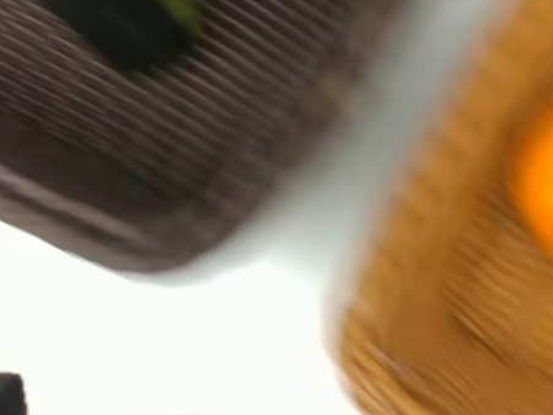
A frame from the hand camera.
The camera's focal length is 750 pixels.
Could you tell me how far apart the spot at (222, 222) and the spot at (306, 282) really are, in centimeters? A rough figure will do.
6 centimetres.
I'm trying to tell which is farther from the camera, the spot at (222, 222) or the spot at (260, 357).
The spot at (260, 357).
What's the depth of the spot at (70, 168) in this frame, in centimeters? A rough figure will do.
29 centimetres.
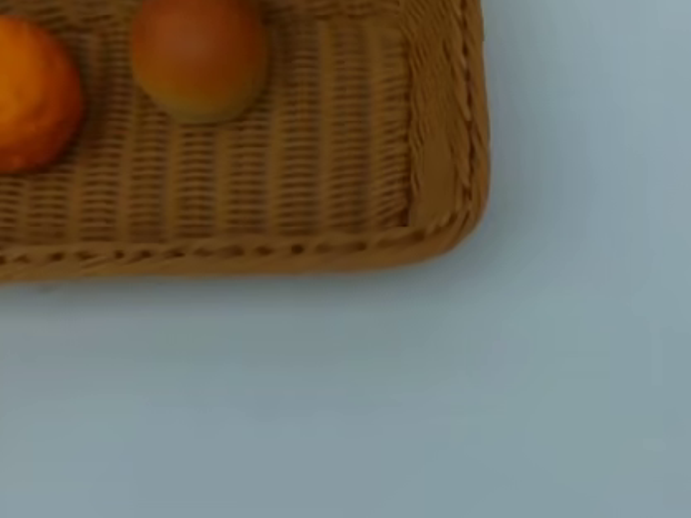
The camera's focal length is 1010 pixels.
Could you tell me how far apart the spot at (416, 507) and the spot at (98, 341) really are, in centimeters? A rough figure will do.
17 centimetres.
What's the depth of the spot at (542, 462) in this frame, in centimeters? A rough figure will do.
43 centimetres.
